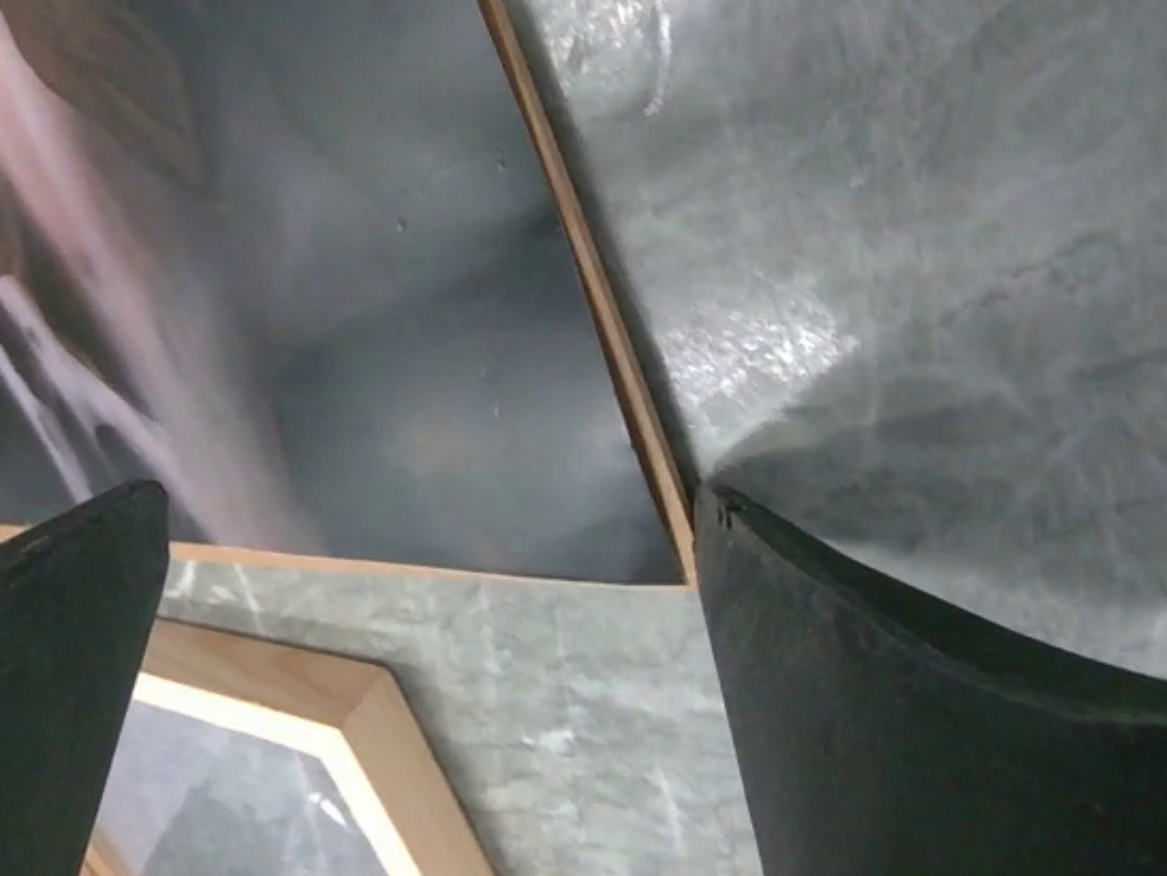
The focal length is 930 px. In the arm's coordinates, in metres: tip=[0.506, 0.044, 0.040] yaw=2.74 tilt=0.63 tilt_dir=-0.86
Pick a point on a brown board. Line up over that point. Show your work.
Brown board: at (71, 150)
Going straight down, the gripper lands at: (498, 429)
Gap right in the image ≈ -0.101 m
Gap up in the image ≈ 0.032 m
Image right, in the arm's axes = (cos(yaw), sin(yaw)) = (cos(2.74), sin(2.74)) = (-0.920, 0.391)
Image up, in the arm's axes = (-sin(yaw), cos(yaw)) = (-0.391, -0.920)
Move = gap right × image right + gap up × image up = -0.101 × (-0.920, 0.391) + 0.032 × (-0.391, -0.920) = (0.080, -0.069) m
Goal = tip + move = (0.506, 0.044) + (0.080, -0.069) = (0.586, -0.025) m
Distance to move = √(0.080² + (-0.069)²) = 0.106 m
Lined up before moving (within 0.02 m)? 0.106 ≥ 0.02, so no
